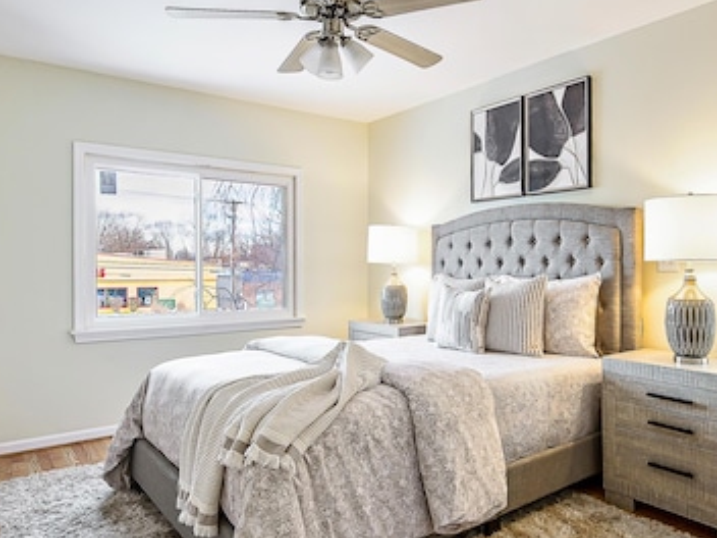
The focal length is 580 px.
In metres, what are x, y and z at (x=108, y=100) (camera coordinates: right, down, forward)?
(-1.65, -1.12, 4.18)

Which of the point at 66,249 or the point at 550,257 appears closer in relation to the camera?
the point at 550,257

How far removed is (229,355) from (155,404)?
0.40 metres

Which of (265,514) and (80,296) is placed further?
(80,296)

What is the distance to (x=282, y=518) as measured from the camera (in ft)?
5.52

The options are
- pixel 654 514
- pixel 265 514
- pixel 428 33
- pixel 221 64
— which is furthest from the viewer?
pixel 221 64

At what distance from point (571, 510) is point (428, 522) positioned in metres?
0.90

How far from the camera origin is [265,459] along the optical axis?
1713 mm

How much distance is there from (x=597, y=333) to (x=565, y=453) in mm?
809

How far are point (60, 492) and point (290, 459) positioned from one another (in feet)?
6.37

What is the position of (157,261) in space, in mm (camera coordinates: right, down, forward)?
(-1431, -40, 4406)

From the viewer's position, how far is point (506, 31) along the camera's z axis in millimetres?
3197

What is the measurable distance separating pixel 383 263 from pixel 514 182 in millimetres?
1652

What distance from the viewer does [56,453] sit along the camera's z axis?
12.5 feet

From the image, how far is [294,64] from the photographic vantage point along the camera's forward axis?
278 cm

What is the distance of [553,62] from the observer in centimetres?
355

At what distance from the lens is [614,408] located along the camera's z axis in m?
2.57

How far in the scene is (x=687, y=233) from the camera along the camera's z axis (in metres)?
2.48

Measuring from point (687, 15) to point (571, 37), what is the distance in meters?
0.62

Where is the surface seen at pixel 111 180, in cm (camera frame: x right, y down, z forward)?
(-168, -60, 425)

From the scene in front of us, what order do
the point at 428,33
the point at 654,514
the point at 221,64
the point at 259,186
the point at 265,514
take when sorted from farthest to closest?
the point at 259,186
the point at 221,64
the point at 428,33
the point at 654,514
the point at 265,514

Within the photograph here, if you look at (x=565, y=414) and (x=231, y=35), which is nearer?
(x=565, y=414)

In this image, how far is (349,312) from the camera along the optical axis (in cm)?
519
